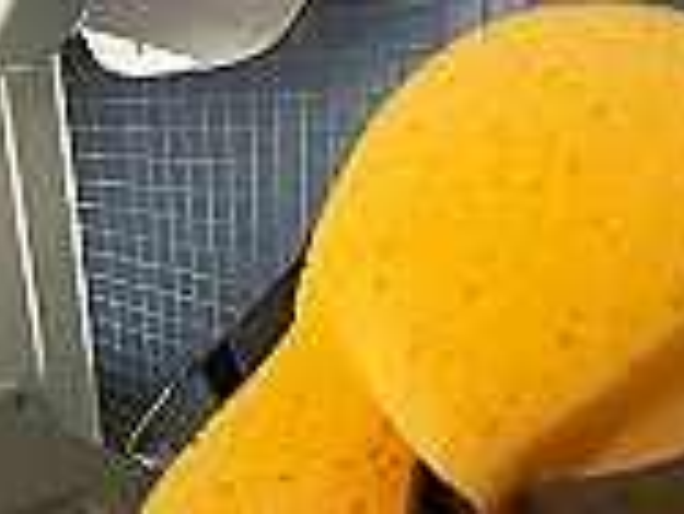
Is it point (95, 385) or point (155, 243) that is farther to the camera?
point (95, 385)

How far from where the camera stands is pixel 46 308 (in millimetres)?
1108

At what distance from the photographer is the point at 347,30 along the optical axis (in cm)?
64.9

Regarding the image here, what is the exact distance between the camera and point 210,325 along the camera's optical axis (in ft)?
3.024

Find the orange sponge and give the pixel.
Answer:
(544, 276)

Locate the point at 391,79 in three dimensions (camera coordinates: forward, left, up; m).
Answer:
(0.620, -0.065, 0.232)

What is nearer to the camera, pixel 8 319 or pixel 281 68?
pixel 281 68

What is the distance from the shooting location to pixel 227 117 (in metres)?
0.805

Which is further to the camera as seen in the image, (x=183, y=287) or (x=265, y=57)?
(x=183, y=287)

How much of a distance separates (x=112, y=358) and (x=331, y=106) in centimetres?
82.2

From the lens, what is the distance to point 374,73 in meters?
0.635

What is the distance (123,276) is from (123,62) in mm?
432

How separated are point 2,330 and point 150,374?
1.022ft

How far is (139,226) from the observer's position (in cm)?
99.2

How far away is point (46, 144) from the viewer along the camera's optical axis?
105.9 cm

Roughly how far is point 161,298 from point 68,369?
0.373 m

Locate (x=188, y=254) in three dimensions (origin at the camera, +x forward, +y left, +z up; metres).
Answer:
(0.921, 0.286, 0.005)

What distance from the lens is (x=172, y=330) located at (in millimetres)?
994
